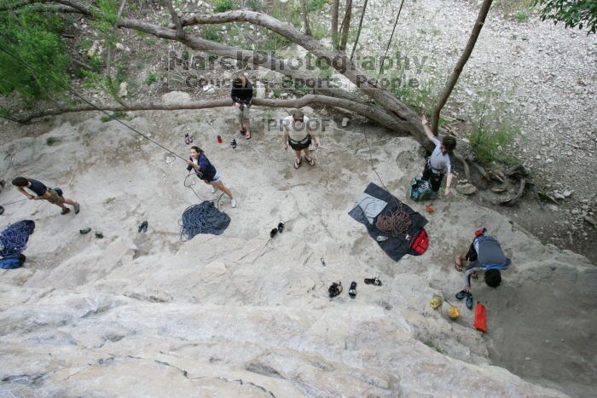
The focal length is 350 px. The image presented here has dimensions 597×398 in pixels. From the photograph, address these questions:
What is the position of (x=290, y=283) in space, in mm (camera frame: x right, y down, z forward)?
(-96, 1000, 4125)

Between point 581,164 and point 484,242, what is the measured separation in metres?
3.30

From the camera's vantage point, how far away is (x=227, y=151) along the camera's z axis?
21.3 feet

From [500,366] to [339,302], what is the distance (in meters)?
1.80

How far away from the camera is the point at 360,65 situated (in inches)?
308

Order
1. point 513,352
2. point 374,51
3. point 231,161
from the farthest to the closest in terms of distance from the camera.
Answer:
point 374,51 → point 231,161 → point 513,352

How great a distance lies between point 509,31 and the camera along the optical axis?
7879mm

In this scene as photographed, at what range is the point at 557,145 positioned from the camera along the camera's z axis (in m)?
6.21

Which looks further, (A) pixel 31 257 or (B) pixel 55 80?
(B) pixel 55 80

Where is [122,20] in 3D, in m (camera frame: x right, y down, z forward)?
(-3.49, -3.53, 6.89)

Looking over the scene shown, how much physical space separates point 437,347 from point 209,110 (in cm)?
592

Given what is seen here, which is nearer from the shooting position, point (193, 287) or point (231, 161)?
point (193, 287)

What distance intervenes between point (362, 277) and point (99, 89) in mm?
7109

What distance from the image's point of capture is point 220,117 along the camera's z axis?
6.99 meters

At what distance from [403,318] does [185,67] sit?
722cm

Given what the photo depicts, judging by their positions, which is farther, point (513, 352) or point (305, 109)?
point (305, 109)

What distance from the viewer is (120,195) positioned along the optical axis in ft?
19.8

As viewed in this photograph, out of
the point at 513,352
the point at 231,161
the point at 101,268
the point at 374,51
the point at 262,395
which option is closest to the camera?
the point at 262,395

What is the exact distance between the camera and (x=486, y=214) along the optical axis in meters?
5.14

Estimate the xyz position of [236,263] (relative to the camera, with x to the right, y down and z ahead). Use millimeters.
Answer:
(-811, 850, 4566)

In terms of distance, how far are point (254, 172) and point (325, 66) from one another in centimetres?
295

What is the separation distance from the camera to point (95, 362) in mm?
2191

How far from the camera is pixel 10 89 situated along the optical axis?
6.63 meters
